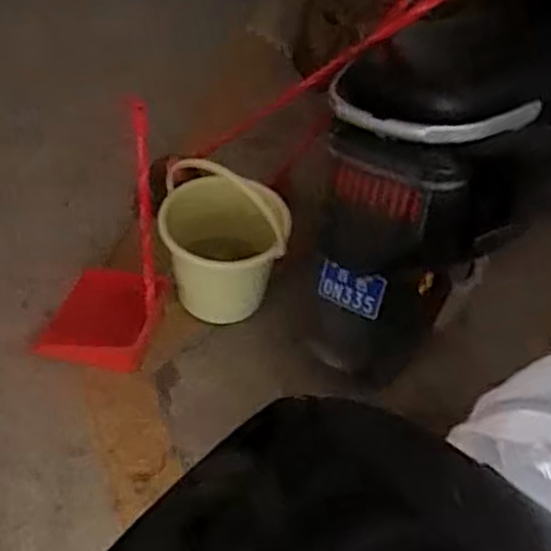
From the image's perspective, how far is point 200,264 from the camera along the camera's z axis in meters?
1.51

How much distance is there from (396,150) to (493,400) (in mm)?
540

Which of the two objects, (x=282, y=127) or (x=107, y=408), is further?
(x=282, y=127)

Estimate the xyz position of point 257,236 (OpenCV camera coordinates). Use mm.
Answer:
(-42, -91, 1573)

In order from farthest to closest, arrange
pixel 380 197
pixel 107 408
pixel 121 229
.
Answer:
1. pixel 121 229
2. pixel 107 408
3. pixel 380 197

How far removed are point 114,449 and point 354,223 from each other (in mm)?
681

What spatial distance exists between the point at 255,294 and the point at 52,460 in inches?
22.03

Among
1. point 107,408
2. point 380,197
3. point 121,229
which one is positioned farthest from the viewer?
point 121,229

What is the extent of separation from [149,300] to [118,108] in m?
0.63

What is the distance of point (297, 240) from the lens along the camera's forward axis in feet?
4.91

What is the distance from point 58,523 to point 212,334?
53.1 cm

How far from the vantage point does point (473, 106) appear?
1.24 m

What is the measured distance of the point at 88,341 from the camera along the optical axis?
1.56 meters

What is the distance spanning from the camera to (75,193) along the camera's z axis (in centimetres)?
199.3

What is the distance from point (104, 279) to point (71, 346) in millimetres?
194

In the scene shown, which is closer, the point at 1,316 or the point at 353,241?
the point at 353,241

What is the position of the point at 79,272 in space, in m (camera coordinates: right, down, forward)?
(-0.486, -0.006, 1.673)

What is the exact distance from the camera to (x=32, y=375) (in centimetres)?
153.2

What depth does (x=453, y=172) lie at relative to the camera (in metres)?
1.23

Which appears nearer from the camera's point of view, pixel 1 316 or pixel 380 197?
pixel 380 197

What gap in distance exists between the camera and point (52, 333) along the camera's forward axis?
158.7 centimetres

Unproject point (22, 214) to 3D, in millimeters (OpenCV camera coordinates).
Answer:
(-786, -188, 2070)

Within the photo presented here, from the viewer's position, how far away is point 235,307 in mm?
1611
